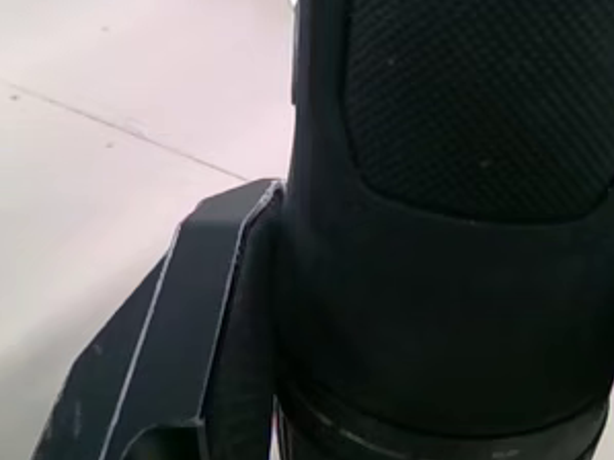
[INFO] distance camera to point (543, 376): 74 mm
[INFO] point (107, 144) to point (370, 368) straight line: 364 mm
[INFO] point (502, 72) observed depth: 61 mm
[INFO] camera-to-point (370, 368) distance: 76 mm
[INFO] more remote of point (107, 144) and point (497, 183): point (107, 144)
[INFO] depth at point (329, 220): 72 mm
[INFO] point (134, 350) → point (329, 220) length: 20 mm
